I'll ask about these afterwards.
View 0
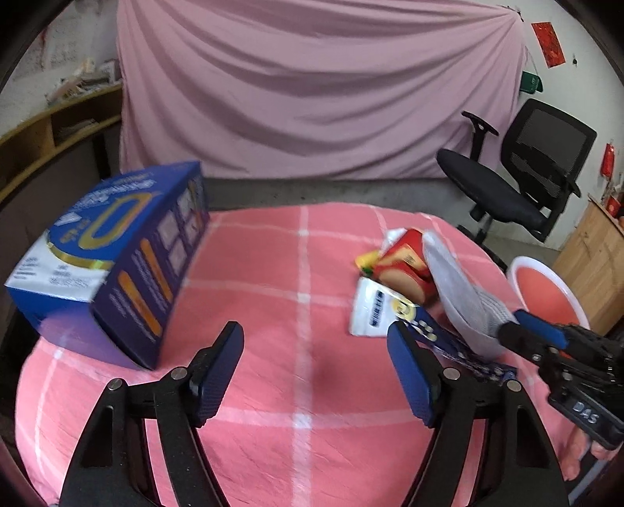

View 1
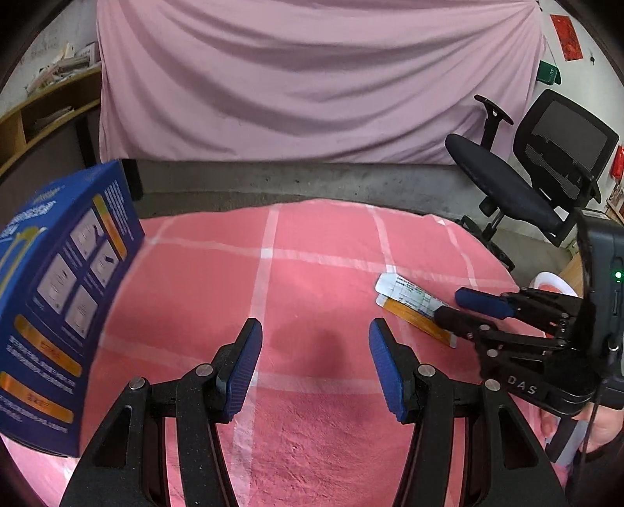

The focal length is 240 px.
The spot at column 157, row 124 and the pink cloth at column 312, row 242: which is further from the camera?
spot at column 157, row 124
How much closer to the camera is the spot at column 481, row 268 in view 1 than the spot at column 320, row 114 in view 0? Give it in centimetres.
58.0
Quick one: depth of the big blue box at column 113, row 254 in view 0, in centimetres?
9.4
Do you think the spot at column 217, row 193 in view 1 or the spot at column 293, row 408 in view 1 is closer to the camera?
spot at column 293, row 408 in view 1
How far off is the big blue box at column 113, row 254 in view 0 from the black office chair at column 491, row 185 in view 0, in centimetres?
89.8
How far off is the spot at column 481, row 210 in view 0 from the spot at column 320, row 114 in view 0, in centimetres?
72.9
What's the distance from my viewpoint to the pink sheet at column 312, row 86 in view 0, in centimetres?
72.2
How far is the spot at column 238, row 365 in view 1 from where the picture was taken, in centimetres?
8.1
